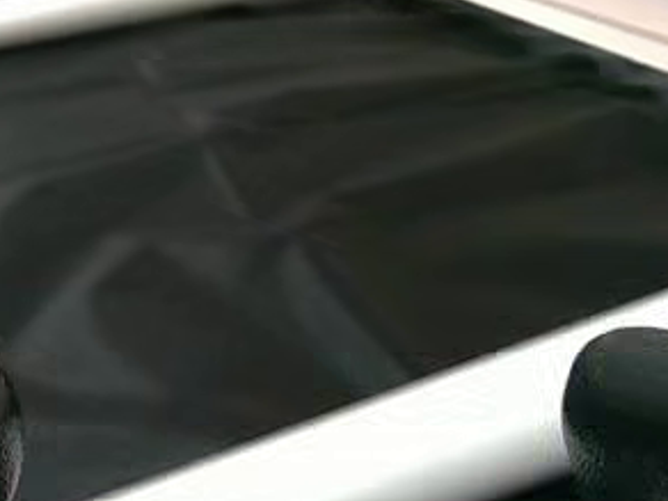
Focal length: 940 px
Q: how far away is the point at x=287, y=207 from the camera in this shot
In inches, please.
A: Looks like 14.3in.
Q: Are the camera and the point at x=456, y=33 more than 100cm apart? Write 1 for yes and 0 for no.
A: 0
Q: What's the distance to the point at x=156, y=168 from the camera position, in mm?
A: Depth: 403mm.
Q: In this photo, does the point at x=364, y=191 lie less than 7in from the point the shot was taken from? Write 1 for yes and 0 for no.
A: 0
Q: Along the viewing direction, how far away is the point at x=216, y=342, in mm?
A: I'd say 276mm.
